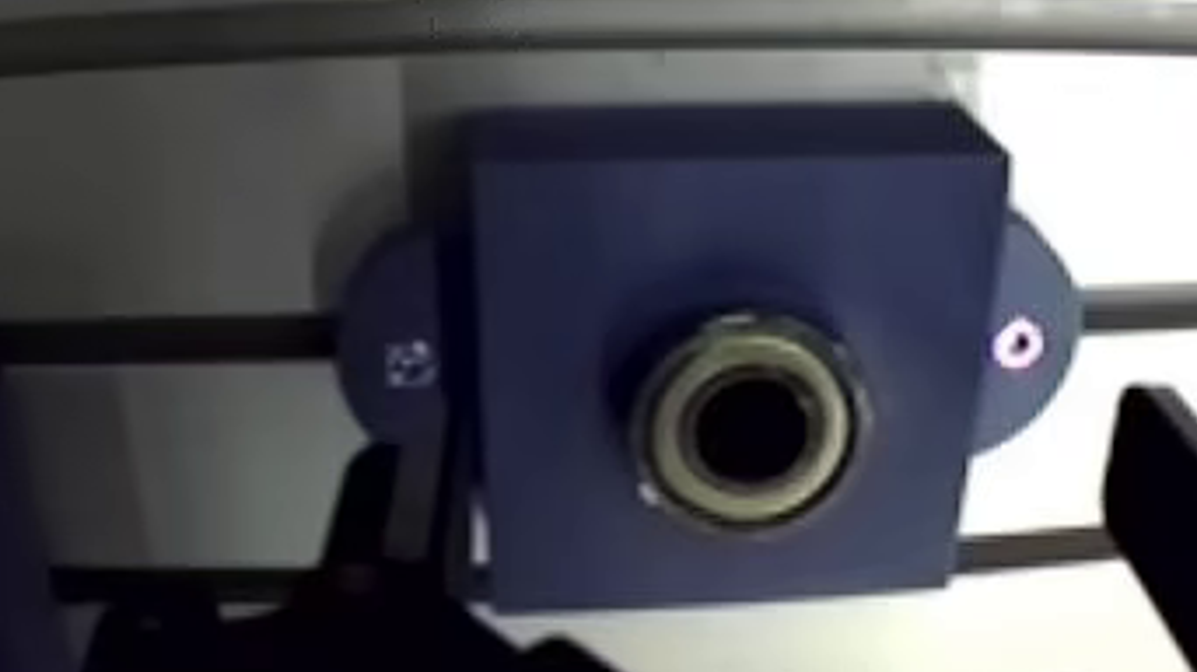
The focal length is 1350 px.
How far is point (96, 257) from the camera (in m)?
0.205
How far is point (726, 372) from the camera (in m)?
0.182
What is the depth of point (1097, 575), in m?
0.242
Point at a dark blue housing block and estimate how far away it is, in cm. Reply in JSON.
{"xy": [663, 215], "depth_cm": 18.0}
